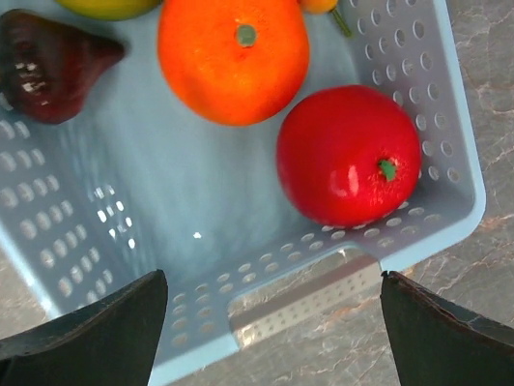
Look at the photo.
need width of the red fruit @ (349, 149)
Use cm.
roughly 7.5 cm
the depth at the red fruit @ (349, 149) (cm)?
roughly 18.4 cm
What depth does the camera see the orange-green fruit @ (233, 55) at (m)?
roughly 0.170 m
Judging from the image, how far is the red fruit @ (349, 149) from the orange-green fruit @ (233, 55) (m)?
roughly 0.069 m
